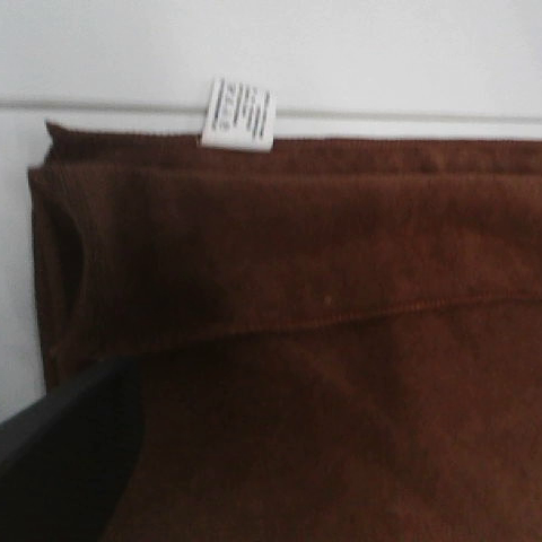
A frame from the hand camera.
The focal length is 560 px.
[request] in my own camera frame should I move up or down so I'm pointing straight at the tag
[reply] The answer is up.
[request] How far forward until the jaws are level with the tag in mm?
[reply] That'd be 122 millimeters.
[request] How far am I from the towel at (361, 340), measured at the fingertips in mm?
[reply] Roughly 98 millimeters.
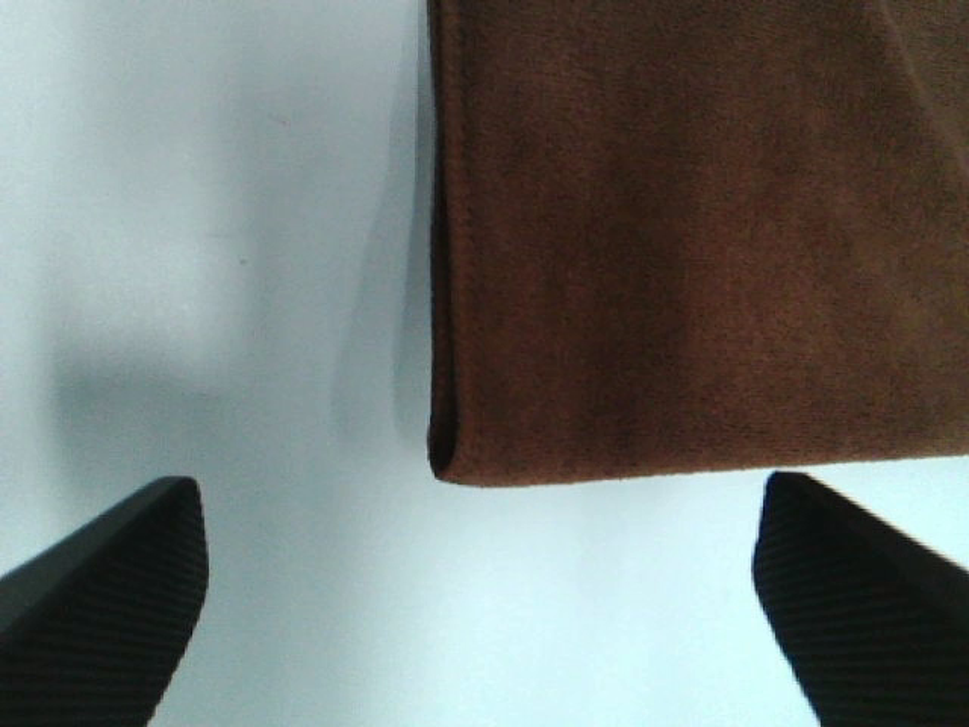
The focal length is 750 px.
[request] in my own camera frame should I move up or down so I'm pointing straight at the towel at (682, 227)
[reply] The answer is up.
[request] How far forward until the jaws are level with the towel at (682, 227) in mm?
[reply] That'd be 83 millimeters.
